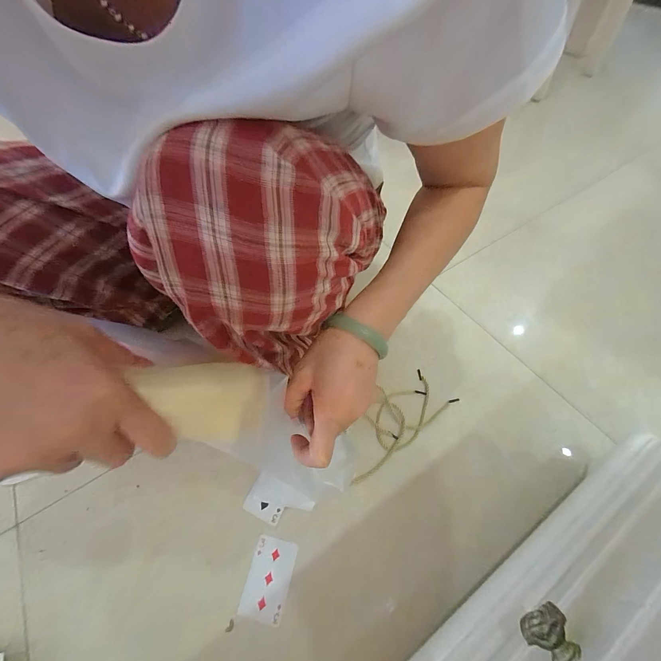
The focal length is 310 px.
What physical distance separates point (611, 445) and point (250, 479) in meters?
0.547

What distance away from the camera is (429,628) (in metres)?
0.364

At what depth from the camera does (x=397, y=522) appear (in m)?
0.428

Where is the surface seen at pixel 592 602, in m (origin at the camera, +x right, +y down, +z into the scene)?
(0.201, 0.209, 0.235)

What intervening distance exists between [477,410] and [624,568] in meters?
0.272

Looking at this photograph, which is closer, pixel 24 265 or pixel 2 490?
pixel 24 265

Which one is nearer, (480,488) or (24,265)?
(24,265)

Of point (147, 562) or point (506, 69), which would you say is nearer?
point (506, 69)

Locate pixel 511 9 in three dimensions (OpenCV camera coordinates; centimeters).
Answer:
(9.0, -15.9, 15.2)

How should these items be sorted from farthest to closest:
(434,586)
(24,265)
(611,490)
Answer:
(434,586), (611,490), (24,265)

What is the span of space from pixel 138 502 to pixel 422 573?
16.15 inches

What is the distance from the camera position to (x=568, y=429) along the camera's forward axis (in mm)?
486

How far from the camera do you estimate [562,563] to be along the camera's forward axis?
0.302 meters

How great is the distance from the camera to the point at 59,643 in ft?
1.219

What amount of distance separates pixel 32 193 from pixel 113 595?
0.483 metres

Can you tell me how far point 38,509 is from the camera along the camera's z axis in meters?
0.442

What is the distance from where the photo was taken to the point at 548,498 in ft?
1.443

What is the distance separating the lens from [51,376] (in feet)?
0.482

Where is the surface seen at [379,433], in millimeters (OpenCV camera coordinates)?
(78, 163, 487)

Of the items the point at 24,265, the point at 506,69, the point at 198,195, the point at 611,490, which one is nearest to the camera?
the point at 198,195

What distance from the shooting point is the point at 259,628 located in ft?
1.213

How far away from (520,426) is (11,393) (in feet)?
1.941

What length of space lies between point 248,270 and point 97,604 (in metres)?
0.519
